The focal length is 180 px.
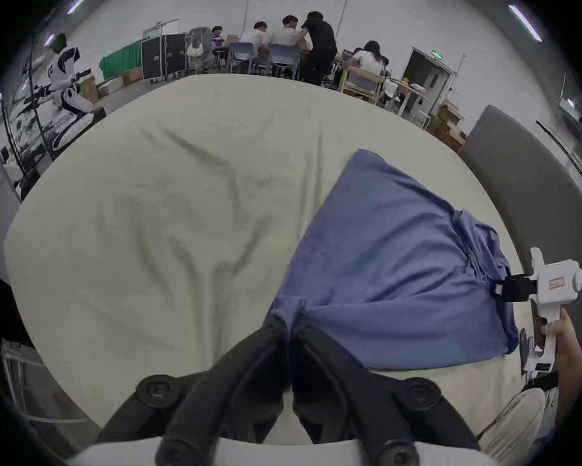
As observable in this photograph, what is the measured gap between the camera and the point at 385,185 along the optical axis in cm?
32.8

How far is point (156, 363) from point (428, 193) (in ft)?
1.79

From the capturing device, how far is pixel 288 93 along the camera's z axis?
25.07 inches

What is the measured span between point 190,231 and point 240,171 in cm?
13.1

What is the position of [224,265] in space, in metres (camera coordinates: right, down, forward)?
(-0.073, 0.035, 0.194)

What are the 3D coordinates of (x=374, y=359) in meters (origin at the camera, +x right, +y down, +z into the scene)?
(0.084, 0.125, 0.144)

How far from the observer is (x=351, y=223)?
260mm

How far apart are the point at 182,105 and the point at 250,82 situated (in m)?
0.47

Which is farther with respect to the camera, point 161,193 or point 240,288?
point 161,193

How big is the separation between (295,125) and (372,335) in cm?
47.1

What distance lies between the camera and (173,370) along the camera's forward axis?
0.404ft

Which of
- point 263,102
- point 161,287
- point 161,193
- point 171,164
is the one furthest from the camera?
point 263,102

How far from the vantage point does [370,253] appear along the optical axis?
9.22 inches

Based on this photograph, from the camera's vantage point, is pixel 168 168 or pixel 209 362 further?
pixel 168 168

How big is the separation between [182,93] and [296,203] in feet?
2.56

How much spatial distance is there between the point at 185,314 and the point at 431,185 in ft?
1.98

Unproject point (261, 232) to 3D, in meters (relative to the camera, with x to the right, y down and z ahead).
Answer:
(-0.036, 0.000, 0.225)

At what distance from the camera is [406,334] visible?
157 mm

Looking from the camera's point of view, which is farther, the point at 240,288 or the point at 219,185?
the point at 219,185

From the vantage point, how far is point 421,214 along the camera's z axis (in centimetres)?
29.6

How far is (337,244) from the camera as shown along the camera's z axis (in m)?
0.23

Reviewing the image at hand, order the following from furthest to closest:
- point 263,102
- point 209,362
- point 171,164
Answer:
1. point 263,102
2. point 171,164
3. point 209,362

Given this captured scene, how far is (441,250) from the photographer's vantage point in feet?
0.84
